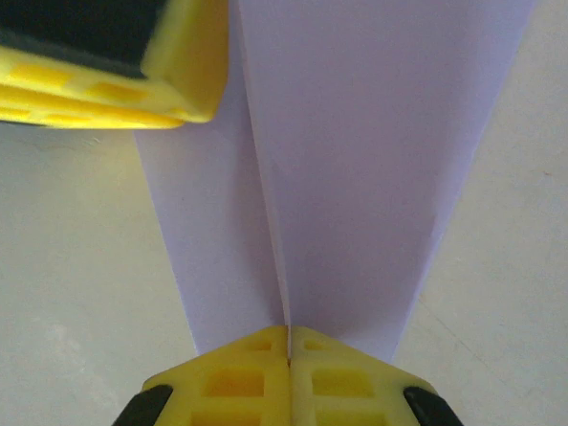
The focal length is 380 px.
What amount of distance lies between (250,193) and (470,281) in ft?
0.213

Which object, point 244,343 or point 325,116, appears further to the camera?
point 325,116

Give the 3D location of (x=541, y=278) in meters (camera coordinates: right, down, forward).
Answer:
(0.070, 0.018, 0.101)

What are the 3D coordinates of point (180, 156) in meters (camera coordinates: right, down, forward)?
(-0.030, -0.016, 0.109)

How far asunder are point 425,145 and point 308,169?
35mm

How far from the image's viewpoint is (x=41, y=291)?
0.103 m

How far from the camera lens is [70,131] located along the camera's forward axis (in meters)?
0.111

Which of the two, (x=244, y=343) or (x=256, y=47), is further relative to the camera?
(x=256, y=47)

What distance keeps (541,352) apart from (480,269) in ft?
0.084

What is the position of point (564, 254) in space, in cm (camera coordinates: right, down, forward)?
(7.7, 1.1, 10.2)

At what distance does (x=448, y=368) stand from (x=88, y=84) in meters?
0.103

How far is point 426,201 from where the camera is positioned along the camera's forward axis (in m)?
0.105

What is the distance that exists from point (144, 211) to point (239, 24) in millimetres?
64

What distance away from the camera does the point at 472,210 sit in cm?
10.4

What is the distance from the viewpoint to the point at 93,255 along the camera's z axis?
4.12 inches

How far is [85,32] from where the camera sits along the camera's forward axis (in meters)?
0.048

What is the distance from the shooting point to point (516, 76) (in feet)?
0.366

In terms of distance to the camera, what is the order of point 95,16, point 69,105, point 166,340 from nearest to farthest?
point 95,16 → point 69,105 → point 166,340

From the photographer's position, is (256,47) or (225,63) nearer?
(225,63)

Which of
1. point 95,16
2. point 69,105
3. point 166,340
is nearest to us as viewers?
point 95,16

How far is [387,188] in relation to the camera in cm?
10.6

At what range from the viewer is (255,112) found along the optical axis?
109 millimetres

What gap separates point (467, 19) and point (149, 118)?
10.0 centimetres
